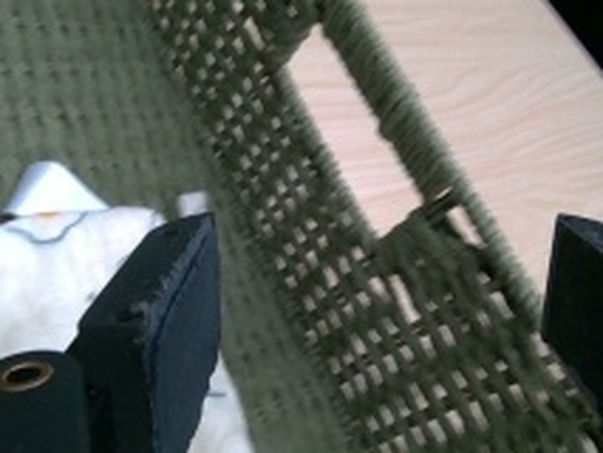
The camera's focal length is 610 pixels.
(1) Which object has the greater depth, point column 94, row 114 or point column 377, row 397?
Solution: point column 94, row 114
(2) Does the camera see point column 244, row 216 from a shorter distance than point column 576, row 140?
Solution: yes
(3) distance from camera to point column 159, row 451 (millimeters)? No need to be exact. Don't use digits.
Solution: seventy-four millimetres
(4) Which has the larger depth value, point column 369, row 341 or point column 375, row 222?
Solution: point column 375, row 222
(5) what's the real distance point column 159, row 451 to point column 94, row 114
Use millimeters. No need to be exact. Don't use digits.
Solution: two hundred twenty-eight millimetres
